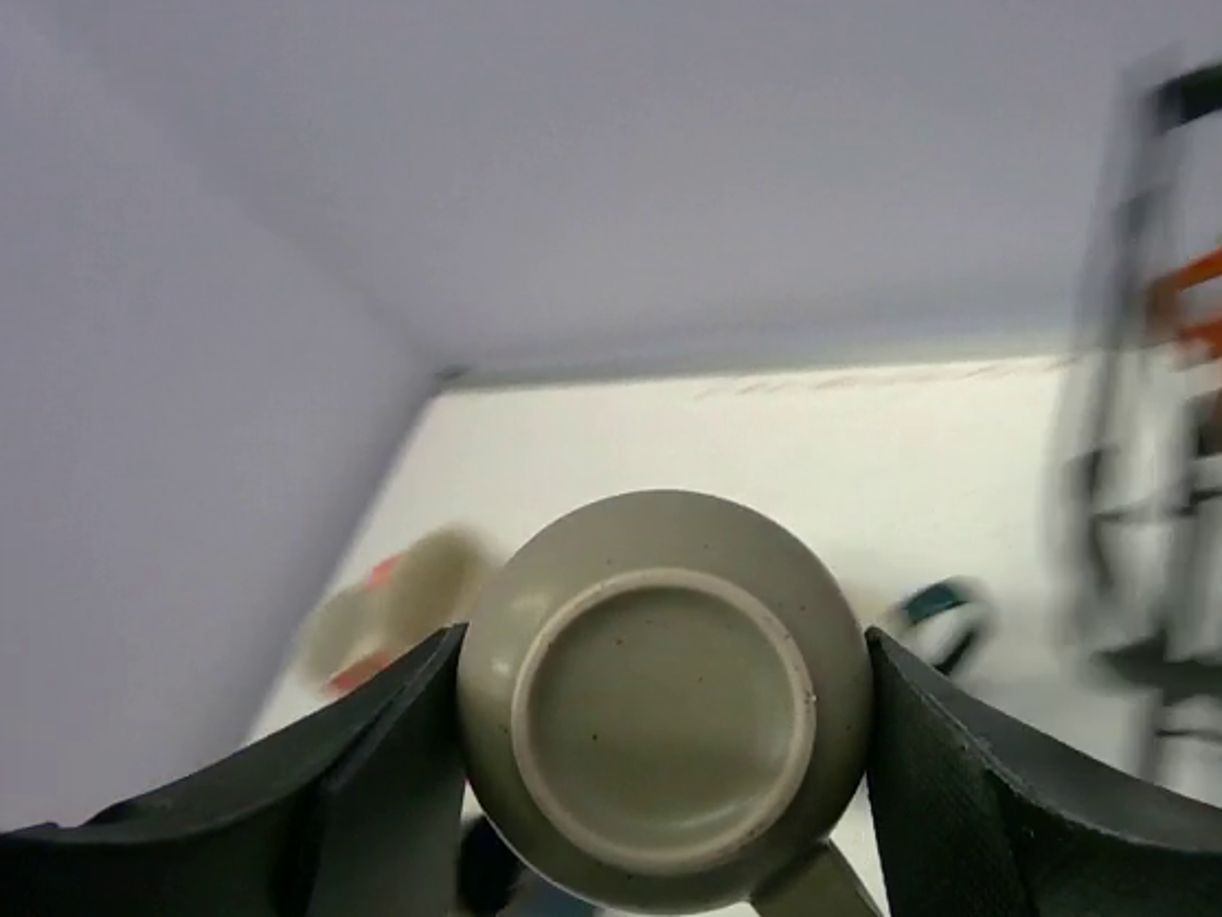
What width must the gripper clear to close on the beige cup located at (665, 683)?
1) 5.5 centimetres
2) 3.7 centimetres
1)
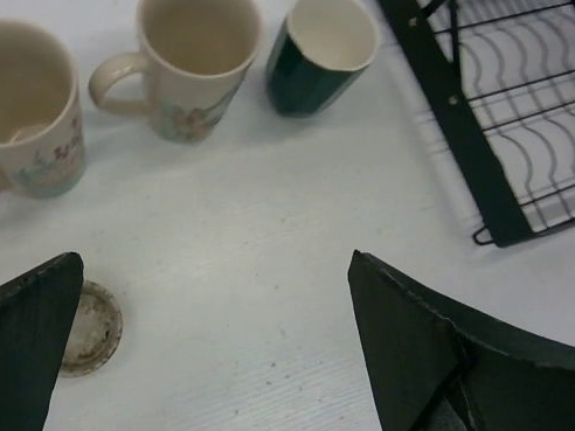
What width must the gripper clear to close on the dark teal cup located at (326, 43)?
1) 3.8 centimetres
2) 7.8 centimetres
2)
